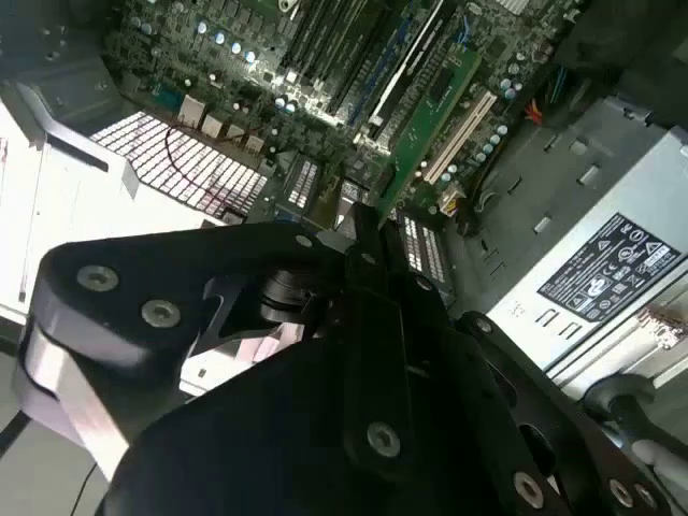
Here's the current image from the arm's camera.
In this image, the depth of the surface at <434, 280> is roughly 0.320 metres.
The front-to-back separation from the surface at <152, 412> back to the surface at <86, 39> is 0.239 metres.
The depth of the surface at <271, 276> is 0.107 metres.
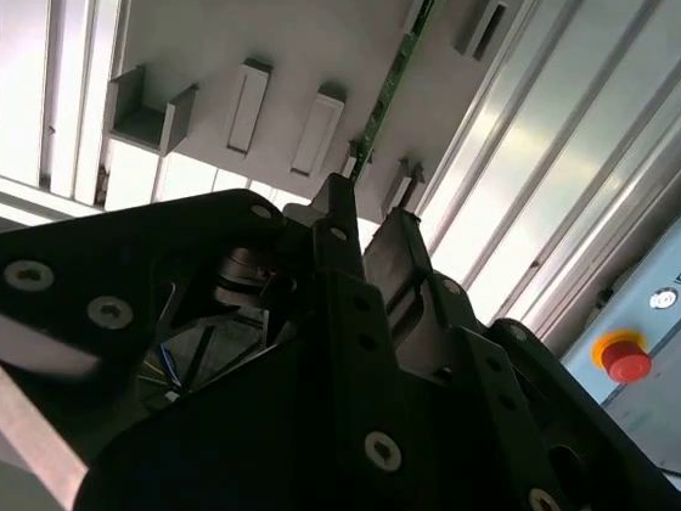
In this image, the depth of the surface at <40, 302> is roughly 0.067 metres.
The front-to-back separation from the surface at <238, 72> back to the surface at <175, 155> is 0.050 metres.
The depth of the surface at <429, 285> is 0.125 metres.
